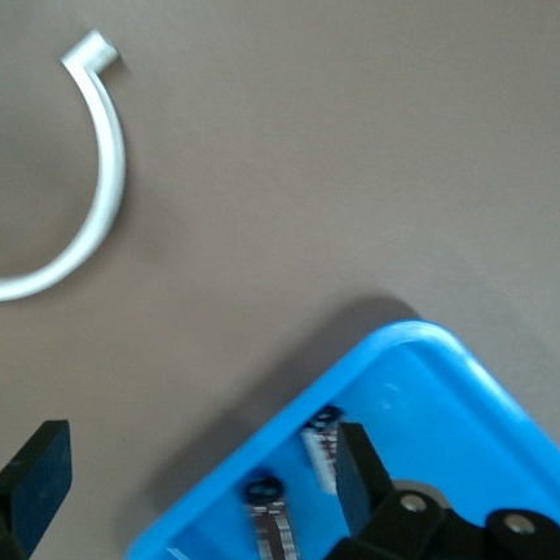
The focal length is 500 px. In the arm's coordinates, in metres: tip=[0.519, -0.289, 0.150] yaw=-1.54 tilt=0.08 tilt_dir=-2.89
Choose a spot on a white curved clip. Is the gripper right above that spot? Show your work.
White curved clip: pixel (109, 194)
Where the gripper would land: (214, 322)
Gap right in the picture ≈ -0.056 m
Gap up in the picture ≈ 0.082 m
Picture right, in the arm's axes = (cos(yaw), sin(yaw)) = (cos(-1.54), sin(-1.54)) = (0.031, -1.000)
Picture up, in the arm's axes = (-sin(yaw), cos(yaw)) = (1.000, 0.031)
Move = gap right * picture right + gap up * picture up = -0.056 * (0.031, -1.000) + 0.082 * (1.000, 0.031) = (0.080, 0.059) m
New position = tip + move = (0.519, -0.289) + (0.080, 0.059) = (0.599, -0.230) m
Length of the move = sqrt(0.080^2 + 0.059^2) = 0.099 m
Lined up (within 0.02 m)? 0.099 >= 0.02, so no
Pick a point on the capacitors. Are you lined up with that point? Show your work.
Capacitors: pixel (269, 517)
Where the gripper would land: (214, 322)
Gap right in the picture ≈ 0.033 m
Gap up in the picture ≈ -0.123 m
Picture right, in the arm's axes = (cos(yaw), sin(yaw)) = (cos(-1.54), sin(-1.54)) = (0.031, -1.000)
Picture up, in the arm's axes = (-sin(yaw), cos(yaw)) = (1.000, 0.031)
Move = gap right * picture right + gap up * picture up = 0.033 * (0.031, -1.000) + (-0.123) * (1.000, 0.031) = (-0.122, -0.037) m
New position = tip + move = (0.519, -0.289) + (-0.122, -0.037) = (0.397, -0.326) m
Length of the move = sqrt((-0.122)^2 + (-0.037)^2) = 0.127 m
Lined up (within 0.02 m)? 0.127 >= 0.02, so no
